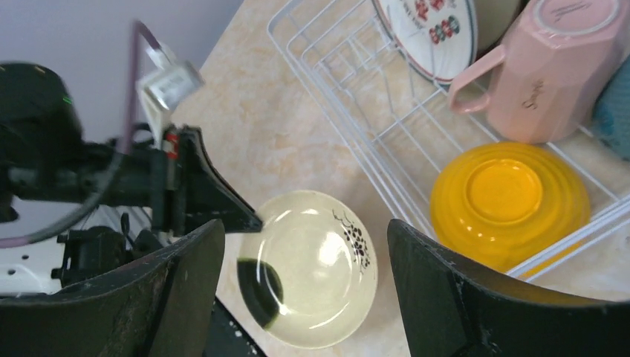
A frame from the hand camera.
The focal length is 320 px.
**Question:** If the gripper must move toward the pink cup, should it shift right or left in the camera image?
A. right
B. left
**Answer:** A

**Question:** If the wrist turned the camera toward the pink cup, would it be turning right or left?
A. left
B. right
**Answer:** B

